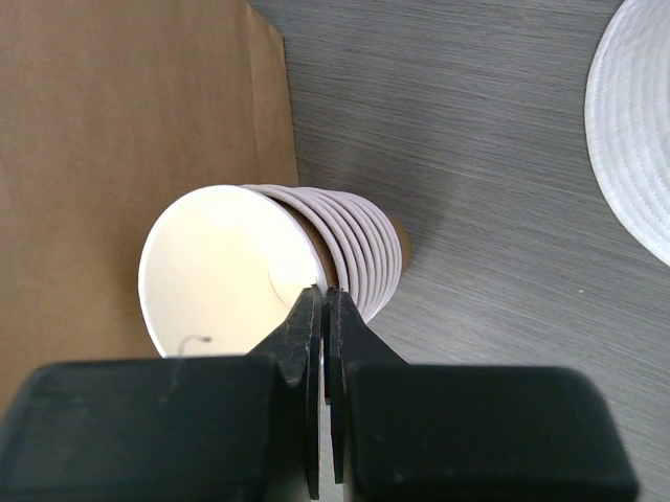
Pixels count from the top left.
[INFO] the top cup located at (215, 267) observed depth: 19.1cm.
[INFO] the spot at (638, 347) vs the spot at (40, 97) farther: The spot at (638, 347).
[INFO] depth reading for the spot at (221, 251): 19.1cm.
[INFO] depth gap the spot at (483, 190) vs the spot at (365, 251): 11.7cm.
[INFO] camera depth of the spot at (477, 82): 31.5cm.
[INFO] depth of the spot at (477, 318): 32.5cm.
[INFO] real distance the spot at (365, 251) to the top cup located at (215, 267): 7.2cm.
